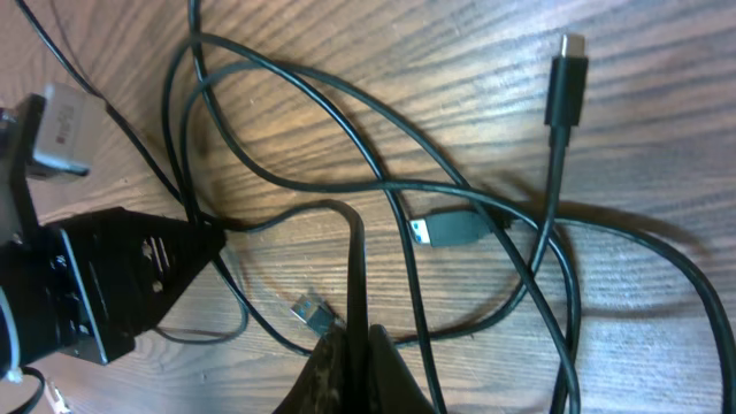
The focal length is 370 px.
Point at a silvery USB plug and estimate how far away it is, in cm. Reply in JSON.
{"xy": [308, 309], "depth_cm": 24.2}
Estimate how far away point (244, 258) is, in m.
0.261
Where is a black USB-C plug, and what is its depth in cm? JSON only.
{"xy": [566, 81], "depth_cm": 12.4}
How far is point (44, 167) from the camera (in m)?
0.173
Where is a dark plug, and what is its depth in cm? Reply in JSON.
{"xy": [449, 228], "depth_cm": 16.7}
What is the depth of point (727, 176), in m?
0.116
